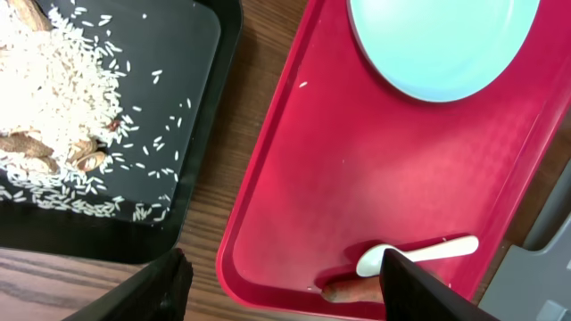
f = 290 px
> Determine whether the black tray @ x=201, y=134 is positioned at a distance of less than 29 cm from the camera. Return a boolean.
True
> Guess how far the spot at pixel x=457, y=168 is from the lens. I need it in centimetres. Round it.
Close to 29 cm.
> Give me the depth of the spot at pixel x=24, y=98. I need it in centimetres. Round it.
17 cm from the camera.
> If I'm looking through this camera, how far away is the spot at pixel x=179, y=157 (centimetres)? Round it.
Its depth is about 21 cm.
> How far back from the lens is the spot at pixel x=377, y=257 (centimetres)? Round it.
About 28 cm.
